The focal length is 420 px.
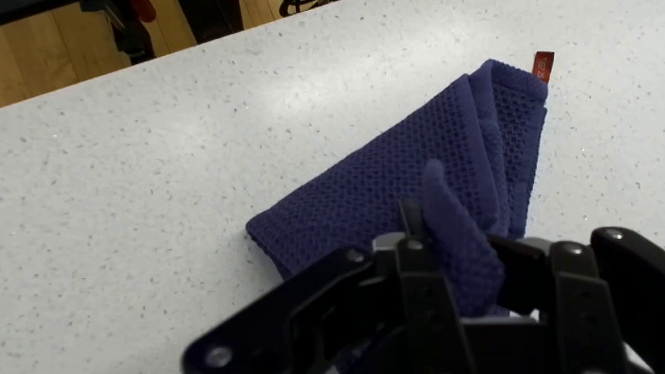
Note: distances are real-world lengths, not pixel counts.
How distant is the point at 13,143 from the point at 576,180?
0.375 meters

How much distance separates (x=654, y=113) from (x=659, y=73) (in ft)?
0.107

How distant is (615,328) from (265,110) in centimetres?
23.5

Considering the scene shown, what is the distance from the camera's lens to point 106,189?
260mm

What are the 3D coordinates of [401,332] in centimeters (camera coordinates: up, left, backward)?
(-3.2, -1.5, -9.2)

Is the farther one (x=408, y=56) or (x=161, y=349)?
(x=408, y=56)

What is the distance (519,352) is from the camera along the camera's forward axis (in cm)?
8.4

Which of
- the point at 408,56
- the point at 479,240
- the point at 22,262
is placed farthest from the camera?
the point at 408,56

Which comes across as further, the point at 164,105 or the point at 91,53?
the point at 91,53

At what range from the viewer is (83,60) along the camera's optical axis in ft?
3.272

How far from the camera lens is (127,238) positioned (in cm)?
26.0

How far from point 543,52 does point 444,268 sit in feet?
0.842

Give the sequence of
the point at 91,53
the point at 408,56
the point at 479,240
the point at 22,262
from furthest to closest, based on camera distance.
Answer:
the point at 91,53 > the point at 408,56 > the point at 22,262 > the point at 479,240

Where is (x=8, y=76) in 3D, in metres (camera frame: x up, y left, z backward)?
(0.250, 0.735, -0.978)

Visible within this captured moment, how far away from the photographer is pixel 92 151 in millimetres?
260

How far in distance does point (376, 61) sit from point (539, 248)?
20.4cm

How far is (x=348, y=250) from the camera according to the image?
0.401 feet

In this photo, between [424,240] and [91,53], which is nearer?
[424,240]

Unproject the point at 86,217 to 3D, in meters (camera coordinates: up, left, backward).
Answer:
(-0.018, 0.147, -0.257)

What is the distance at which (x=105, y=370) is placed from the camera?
0.829 feet

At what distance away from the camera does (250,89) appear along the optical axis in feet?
0.913

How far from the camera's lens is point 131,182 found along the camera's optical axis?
0.860 feet

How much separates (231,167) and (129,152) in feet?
0.203
